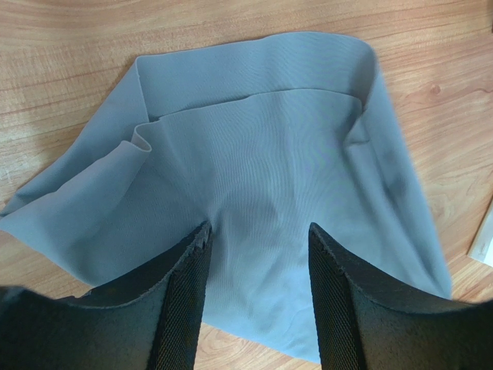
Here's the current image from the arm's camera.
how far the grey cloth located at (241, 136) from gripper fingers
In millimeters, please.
About 42 mm

